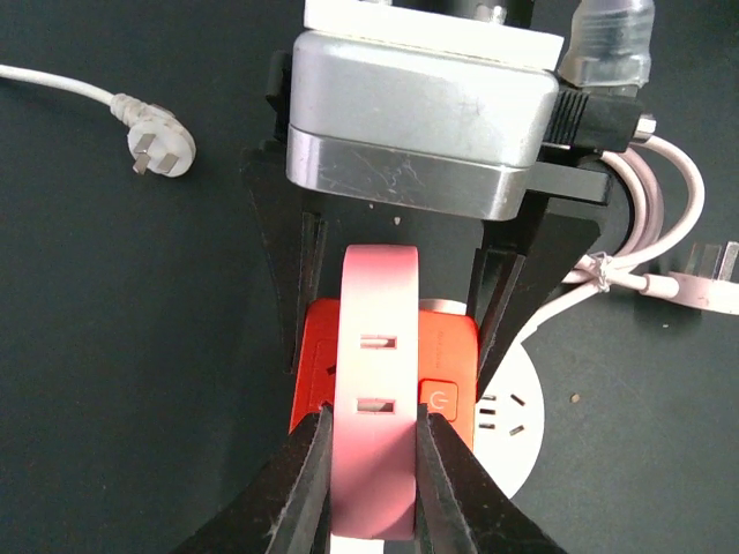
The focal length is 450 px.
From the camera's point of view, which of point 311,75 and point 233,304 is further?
point 233,304

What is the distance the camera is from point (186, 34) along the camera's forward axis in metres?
0.293

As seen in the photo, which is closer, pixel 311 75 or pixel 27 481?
pixel 311 75

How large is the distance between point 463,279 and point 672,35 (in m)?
0.232

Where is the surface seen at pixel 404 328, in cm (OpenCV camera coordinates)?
(0.7, 1.0, 9.5)

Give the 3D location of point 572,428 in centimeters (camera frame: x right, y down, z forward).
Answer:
(10.7, 7.8, 23.8)

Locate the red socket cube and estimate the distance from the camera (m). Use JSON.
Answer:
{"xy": [445, 346], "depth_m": 0.152}

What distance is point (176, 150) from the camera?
250 mm

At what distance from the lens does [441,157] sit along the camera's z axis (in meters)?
0.088

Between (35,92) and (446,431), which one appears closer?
(446,431)

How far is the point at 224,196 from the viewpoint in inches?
10.42

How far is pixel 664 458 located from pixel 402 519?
0.242 m

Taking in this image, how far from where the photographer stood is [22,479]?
8.79 inches

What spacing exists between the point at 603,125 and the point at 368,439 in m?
0.095

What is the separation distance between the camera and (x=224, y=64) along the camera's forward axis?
288mm

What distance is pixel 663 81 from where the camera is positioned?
0.295 metres

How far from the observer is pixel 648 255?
0.237m

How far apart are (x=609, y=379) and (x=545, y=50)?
21.5cm

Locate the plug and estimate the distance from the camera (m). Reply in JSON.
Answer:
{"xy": [162, 141], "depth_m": 0.246}
